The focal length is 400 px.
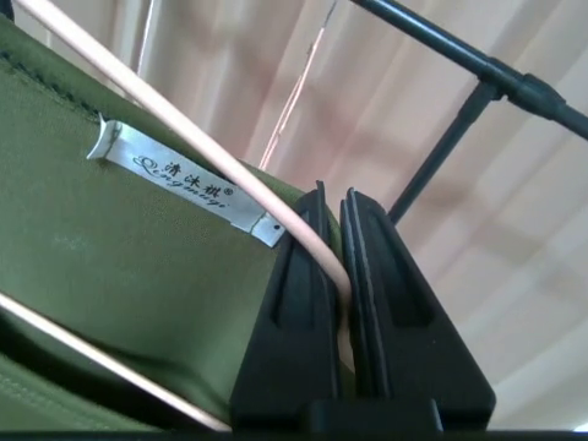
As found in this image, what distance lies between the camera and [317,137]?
0.791 m

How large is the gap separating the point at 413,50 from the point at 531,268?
54.1 cm

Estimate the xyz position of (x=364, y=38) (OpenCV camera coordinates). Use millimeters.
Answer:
(120, -304, 662)

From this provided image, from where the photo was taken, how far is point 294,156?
828 millimetres

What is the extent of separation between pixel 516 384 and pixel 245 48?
0.985 metres

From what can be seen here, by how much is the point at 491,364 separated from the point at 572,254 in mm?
347

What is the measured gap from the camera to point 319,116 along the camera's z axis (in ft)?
2.514

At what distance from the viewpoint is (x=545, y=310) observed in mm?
867

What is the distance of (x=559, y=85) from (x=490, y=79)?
1.093 feet

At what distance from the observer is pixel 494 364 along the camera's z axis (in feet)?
3.156

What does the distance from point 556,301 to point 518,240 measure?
6.93 inches

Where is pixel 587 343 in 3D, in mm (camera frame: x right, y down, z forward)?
(636, 267, 828)

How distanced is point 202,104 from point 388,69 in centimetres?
37.4

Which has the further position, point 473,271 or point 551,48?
point 473,271

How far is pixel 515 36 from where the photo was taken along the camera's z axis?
1.963 ft

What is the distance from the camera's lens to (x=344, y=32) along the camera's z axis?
2.183 feet

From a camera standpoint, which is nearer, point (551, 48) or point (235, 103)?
point (551, 48)

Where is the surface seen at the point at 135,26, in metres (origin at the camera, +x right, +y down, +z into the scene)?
(-0.297, -0.366, 0.758)

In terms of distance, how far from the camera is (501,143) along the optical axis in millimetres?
707

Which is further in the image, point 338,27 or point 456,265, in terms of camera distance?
point 456,265

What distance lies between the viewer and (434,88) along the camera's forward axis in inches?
26.59
